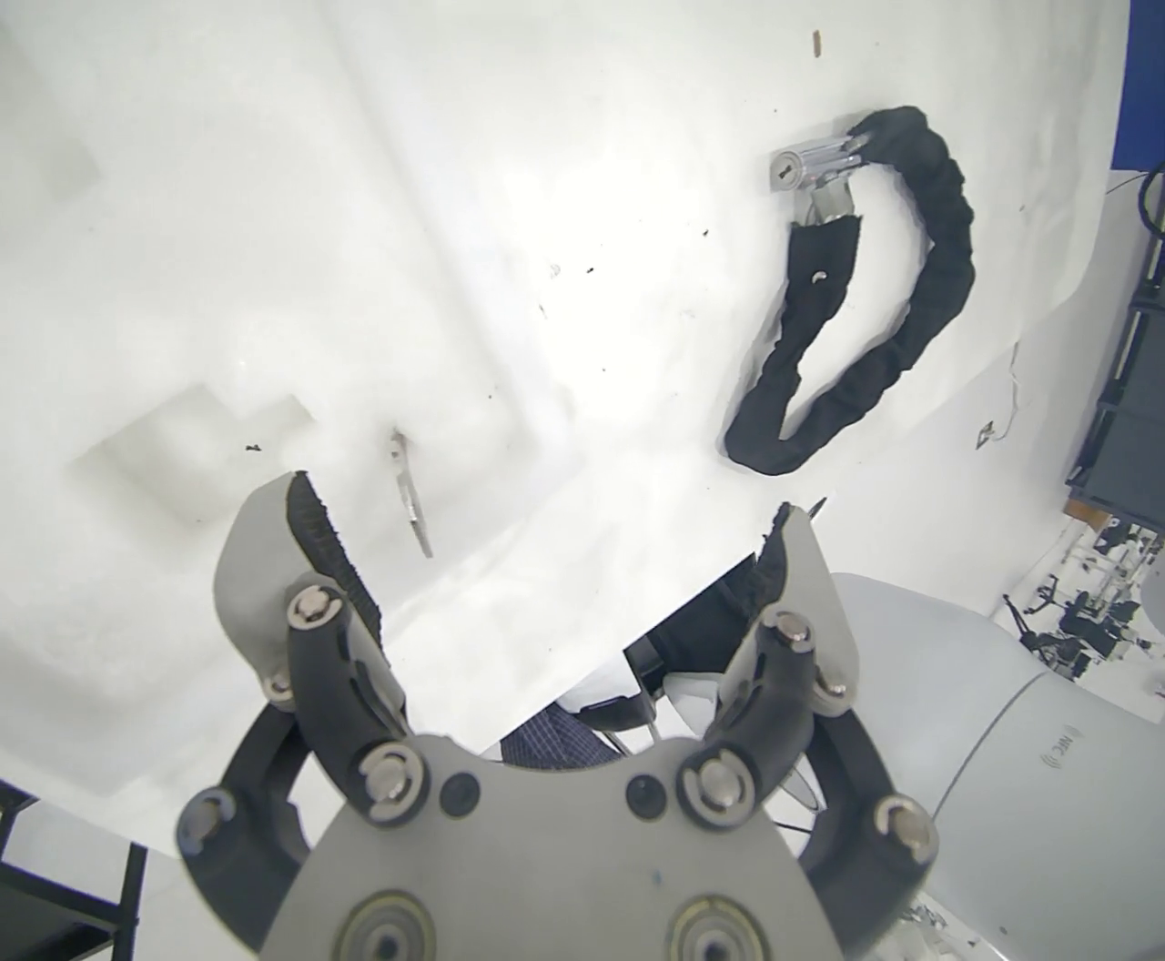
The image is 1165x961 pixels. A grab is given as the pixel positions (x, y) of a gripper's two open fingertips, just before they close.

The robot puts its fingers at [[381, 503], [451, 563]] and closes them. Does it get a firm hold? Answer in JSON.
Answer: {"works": false, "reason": "slips"}

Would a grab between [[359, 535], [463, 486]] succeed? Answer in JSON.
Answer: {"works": true}

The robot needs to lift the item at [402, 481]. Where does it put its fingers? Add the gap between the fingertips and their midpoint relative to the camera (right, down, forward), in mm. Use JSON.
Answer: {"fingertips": [[382, 519], [439, 492]], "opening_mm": 25, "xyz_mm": [-61, 7, 182]}

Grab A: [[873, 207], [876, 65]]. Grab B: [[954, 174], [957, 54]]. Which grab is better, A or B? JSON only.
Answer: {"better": "A", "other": "misses"}

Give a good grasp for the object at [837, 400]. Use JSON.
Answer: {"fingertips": [[883, 211], [935, 123]]}

